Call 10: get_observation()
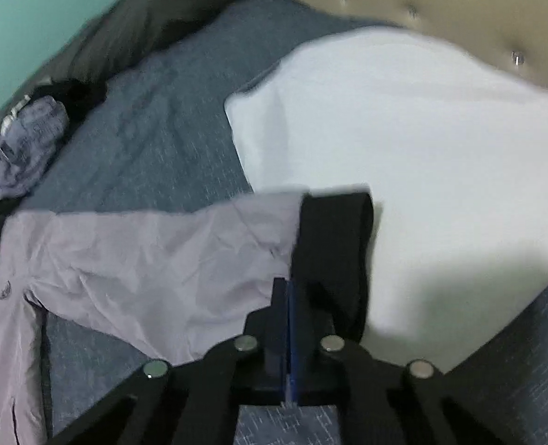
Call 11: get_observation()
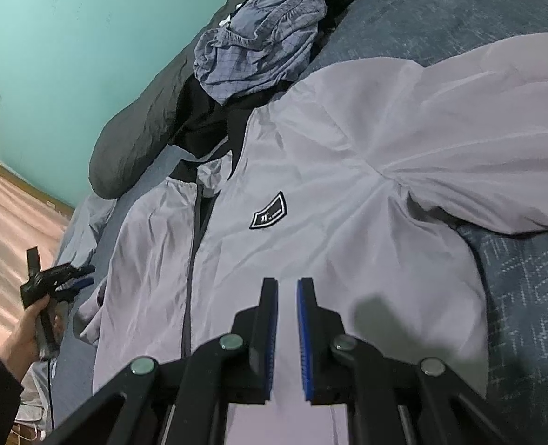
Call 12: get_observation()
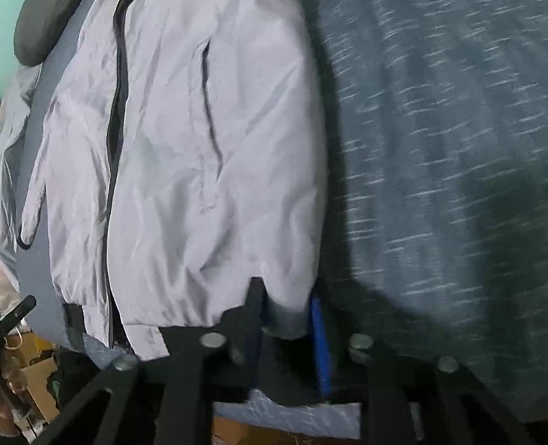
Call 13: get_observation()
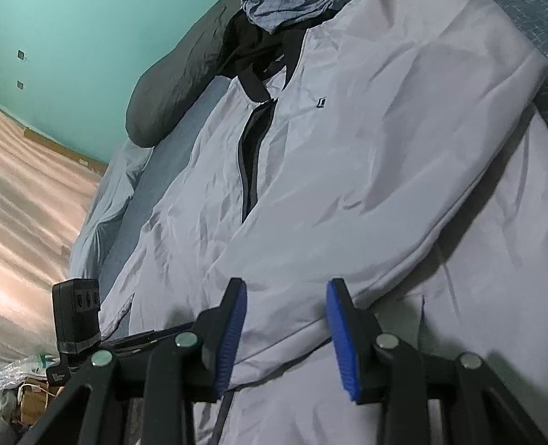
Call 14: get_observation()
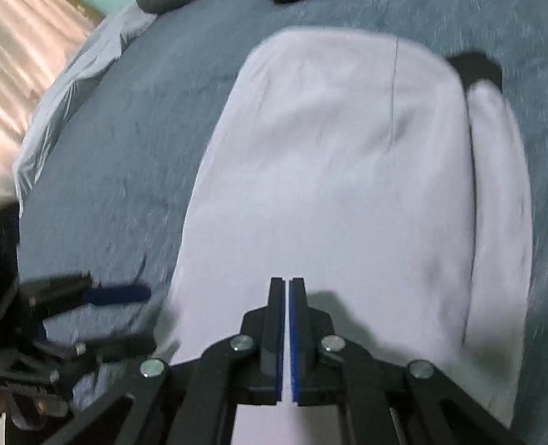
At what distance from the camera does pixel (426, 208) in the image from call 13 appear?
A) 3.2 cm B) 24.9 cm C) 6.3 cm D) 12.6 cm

D

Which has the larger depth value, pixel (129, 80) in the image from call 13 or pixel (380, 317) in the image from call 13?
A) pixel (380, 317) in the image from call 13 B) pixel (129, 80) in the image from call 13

B

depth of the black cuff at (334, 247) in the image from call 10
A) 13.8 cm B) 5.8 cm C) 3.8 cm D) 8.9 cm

A

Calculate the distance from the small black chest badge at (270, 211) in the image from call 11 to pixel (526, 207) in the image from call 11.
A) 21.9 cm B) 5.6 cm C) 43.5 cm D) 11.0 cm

A

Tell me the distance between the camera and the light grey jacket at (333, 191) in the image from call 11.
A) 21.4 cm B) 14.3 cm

A

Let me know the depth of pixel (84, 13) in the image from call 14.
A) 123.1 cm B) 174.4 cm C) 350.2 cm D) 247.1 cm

A

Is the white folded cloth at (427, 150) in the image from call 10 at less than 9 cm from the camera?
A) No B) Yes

A

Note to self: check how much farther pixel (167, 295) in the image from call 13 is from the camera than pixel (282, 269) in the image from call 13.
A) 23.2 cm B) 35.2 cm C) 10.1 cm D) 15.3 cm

D

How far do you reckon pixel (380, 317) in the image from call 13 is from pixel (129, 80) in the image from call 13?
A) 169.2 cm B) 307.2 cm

A

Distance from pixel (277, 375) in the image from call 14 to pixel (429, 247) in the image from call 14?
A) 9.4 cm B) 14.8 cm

A

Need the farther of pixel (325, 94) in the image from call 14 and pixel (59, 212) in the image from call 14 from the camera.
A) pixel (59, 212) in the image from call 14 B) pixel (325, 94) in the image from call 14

A

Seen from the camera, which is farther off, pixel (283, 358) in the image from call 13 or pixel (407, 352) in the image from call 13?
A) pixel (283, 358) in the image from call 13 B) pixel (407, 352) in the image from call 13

A

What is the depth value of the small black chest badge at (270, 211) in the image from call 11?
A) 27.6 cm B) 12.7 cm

A

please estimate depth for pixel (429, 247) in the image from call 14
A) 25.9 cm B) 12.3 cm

B

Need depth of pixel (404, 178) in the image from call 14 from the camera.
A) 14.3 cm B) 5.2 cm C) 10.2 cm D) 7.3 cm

A

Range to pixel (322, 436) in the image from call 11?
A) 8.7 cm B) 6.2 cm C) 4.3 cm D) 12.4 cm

D

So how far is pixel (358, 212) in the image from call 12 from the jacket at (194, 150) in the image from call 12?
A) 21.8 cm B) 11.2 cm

B

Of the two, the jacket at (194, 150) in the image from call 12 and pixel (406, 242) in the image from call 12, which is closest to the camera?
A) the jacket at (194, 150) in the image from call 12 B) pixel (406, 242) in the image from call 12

B

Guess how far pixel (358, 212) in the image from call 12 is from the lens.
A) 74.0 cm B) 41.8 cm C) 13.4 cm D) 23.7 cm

C

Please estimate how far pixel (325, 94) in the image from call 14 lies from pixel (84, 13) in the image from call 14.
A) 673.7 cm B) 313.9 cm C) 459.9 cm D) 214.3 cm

D

